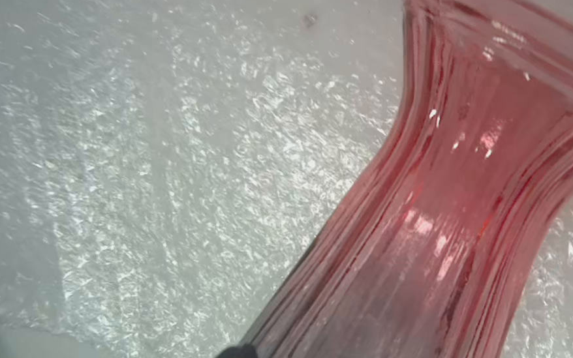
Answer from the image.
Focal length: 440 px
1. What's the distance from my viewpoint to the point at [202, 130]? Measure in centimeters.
Roughly 25.9 cm from the viewpoint.
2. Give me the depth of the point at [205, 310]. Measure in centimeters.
Approximately 26.7 cm.
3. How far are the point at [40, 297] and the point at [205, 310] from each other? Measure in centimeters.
12.2 cm
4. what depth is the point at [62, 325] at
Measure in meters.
Close to 0.323 m.
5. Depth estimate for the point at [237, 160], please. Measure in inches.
I'd estimate 9.8 in.
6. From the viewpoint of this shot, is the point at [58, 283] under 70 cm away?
yes
